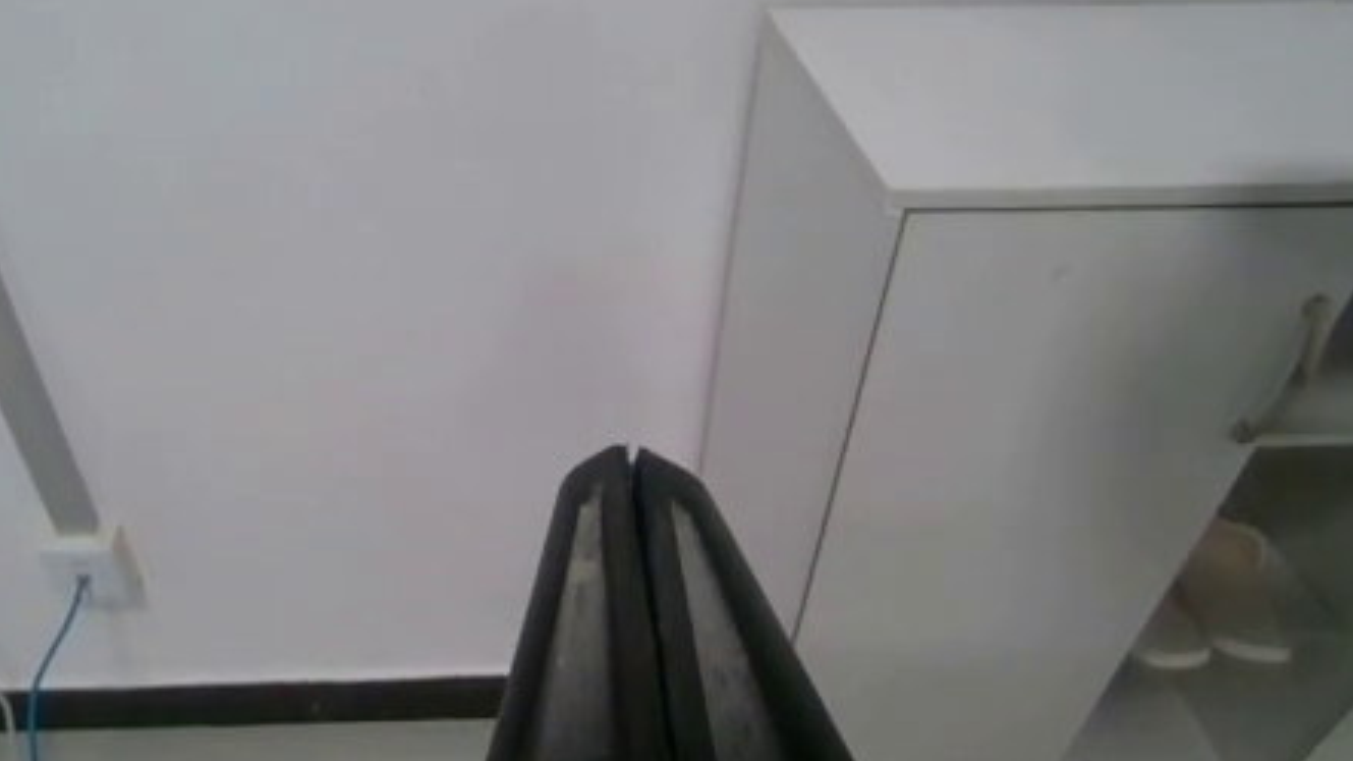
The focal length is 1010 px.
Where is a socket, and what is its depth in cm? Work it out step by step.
Position in the image: (80, 557)
Edge pixels: (52, 580), (135, 564)
Apparent size = √((135 - 52)² + (580 - 564)²) = 85 px
Real size ≈ 7.7 cm
Depth = focal length · real size / apparent size = 1010 · 7.7 / 85 = 91.5 cm
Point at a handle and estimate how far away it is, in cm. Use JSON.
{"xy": [1317, 313], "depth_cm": 48.9}
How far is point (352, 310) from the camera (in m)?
0.78
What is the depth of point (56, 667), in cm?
105.1
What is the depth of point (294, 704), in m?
1.10
